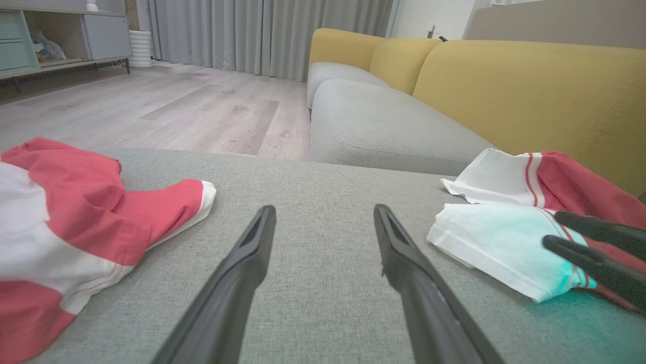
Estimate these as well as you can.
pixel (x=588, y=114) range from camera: 1.9 ft
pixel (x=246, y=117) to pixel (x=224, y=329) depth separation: 5.4 ft
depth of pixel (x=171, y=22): 9.7 ft
